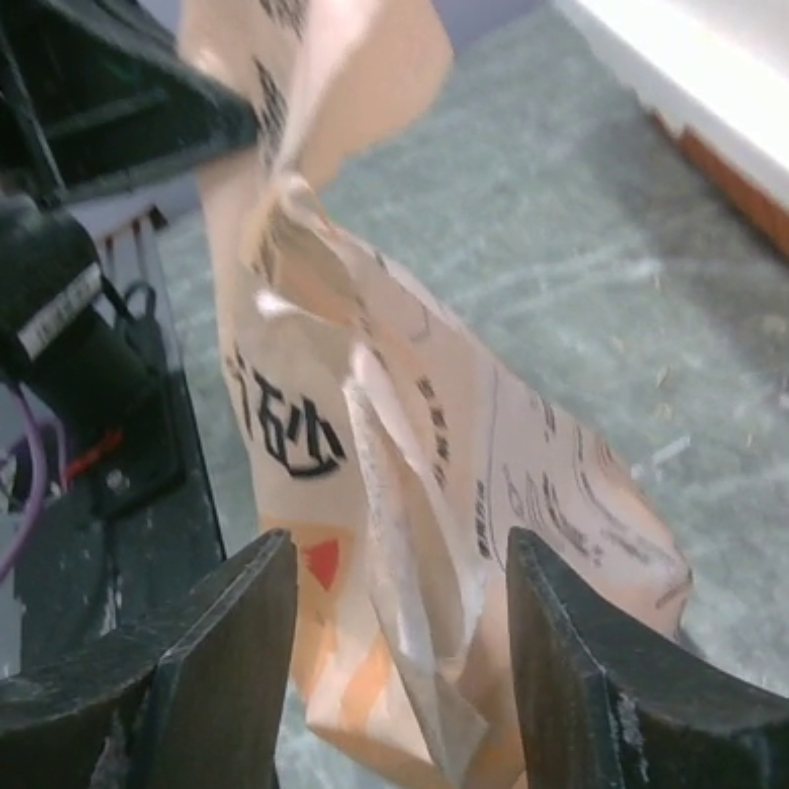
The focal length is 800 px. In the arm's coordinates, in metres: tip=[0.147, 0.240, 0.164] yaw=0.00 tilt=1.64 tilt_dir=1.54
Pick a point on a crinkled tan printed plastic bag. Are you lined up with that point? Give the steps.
Crinkled tan printed plastic bag: at (401, 450)
Going straight down, the gripper lands at: (399, 549)
Error right in the image ≈ 0.007 m
Error up in the image ≈ 0.011 m
Image right, in the arm's axes = (cos(yaw), sin(yaw)) = (cos(0.00), sin(0.00)) = (1.000, 0.000)
Image up, in the arm's axes = (-sin(yaw), cos(yaw)) = (0.000, 1.000)
Move = error right × image right + error up × image up = 0.007 × (1.000, 0.000) + 0.011 × (0.000, 1.000) = (0.007, 0.011) m
New position = tip + move = (0.147, 0.240) + (0.007, 0.011) = (0.154, 0.251) m
Length of the move = √(0.007² + 0.011²) = 0.013 m
Lined up (within 0.02 m)? 0.013 < 0.02, so yes
